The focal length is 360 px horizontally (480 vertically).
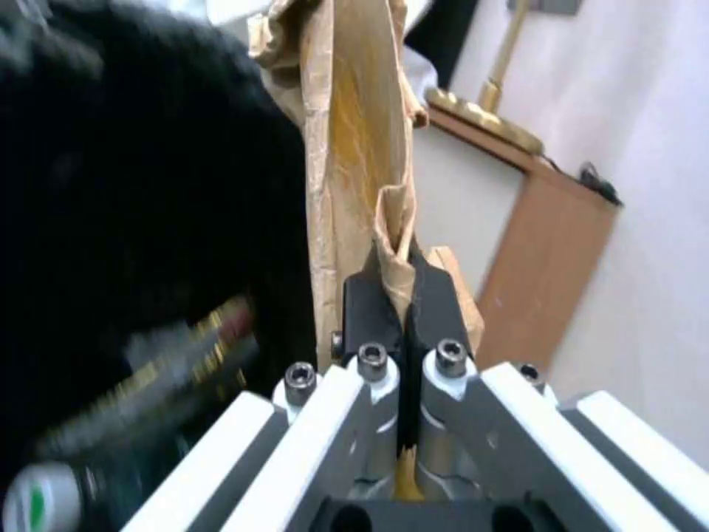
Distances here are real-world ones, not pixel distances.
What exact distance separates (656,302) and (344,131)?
698mm

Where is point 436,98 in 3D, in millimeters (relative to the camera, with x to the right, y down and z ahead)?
(139, -219, 616)

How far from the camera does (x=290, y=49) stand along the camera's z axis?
143 millimetres

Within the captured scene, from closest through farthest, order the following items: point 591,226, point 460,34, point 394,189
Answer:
point 394,189, point 591,226, point 460,34

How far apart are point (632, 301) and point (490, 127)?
35.1 cm

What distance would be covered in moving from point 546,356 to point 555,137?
0.338 meters

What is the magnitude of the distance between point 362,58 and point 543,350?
668 millimetres

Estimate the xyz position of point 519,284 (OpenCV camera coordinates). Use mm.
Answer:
(248, 18, 541)

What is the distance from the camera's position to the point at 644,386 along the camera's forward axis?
61.4cm

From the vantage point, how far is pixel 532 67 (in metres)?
0.786

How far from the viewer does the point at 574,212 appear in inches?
21.79

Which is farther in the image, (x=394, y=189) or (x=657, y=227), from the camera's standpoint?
(x=657, y=227)

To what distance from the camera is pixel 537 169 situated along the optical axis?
0.460 metres

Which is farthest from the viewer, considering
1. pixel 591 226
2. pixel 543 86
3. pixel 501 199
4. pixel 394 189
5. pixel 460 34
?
pixel 460 34

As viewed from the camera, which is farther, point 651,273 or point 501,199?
point 651,273

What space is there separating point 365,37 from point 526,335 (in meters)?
0.583

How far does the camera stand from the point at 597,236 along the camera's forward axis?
0.625m

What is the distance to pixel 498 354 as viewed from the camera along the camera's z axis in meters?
0.583

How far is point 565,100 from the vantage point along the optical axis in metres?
0.729

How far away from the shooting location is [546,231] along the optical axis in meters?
0.528

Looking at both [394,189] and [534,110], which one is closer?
[394,189]

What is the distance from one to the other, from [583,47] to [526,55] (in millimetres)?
120

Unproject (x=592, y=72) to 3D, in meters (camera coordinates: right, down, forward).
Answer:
(0.459, -0.284, 0.689)
